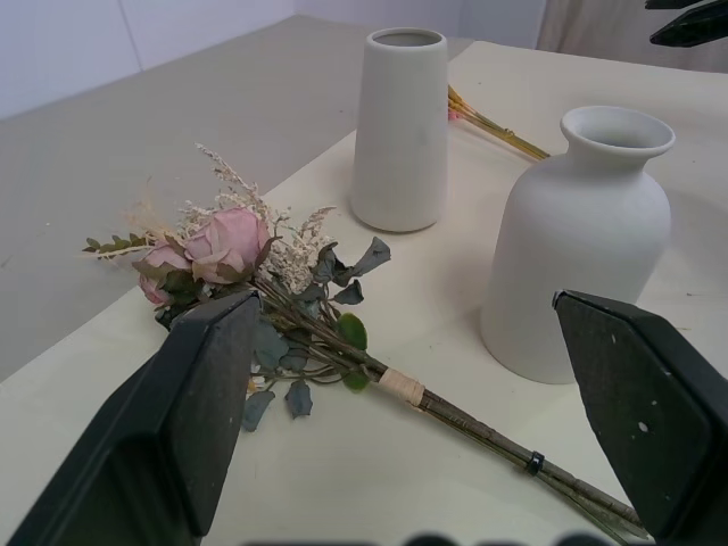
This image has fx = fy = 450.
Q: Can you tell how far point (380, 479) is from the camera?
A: 8.8in
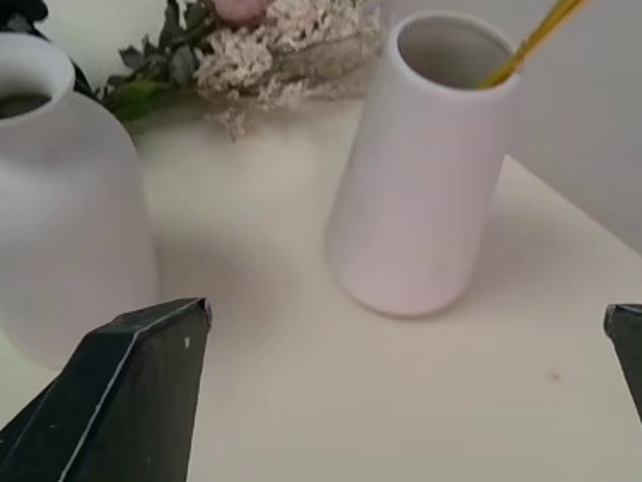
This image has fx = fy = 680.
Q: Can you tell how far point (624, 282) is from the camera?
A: 15.7in
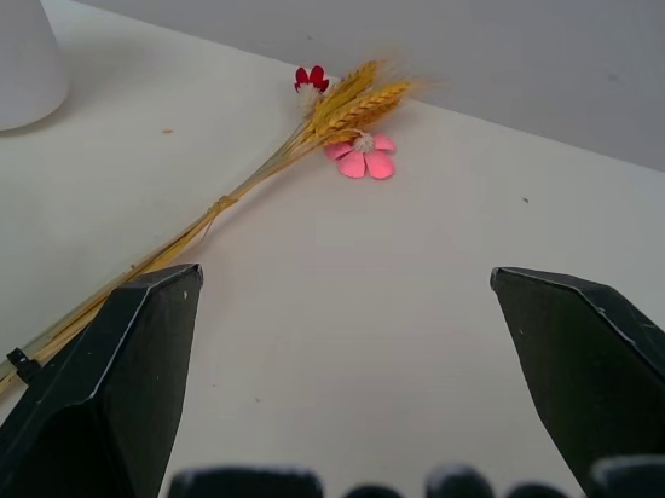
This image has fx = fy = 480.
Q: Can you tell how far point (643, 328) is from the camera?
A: 2.8in
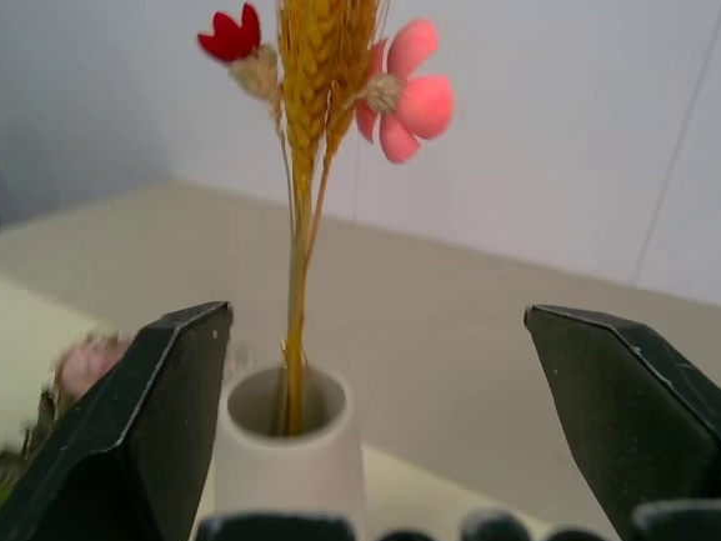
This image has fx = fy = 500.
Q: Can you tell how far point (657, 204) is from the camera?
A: 22.4in
